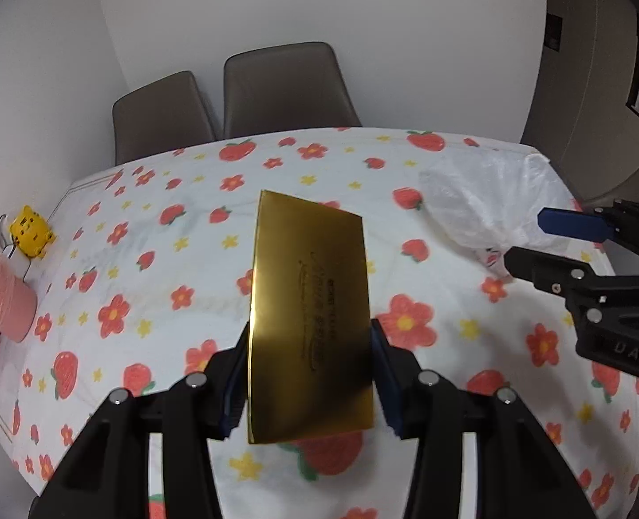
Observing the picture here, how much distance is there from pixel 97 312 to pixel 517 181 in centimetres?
54.2

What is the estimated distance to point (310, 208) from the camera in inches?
4.37

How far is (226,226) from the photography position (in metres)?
0.366

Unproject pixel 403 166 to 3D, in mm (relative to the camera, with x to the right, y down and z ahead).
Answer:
(138, -152, 414)

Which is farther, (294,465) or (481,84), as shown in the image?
(481,84)

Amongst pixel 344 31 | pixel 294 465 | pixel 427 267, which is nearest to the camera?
pixel 294 465

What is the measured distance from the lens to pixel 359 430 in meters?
0.086

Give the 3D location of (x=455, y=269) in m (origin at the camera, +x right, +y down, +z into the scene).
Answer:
(0.159, 0.011, 0.291)

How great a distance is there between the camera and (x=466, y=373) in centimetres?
22.0

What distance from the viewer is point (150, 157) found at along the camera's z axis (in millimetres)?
550

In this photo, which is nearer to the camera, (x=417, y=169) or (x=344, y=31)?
(x=417, y=169)

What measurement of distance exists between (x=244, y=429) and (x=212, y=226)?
0.901 feet

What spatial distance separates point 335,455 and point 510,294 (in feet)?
0.844

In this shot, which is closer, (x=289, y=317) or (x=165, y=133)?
(x=289, y=317)

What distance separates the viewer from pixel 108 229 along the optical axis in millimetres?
404

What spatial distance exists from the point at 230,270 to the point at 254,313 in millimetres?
248

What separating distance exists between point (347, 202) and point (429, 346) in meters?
0.221

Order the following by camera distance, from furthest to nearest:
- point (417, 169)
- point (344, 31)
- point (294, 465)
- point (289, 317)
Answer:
point (344, 31), point (417, 169), point (294, 465), point (289, 317)

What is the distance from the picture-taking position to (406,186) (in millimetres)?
384

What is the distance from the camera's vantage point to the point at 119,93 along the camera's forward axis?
73.7cm

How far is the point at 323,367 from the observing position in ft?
0.293

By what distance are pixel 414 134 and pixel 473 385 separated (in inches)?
18.09

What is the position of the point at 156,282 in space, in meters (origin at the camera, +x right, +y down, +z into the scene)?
(-0.218, 0.031, 0.318)
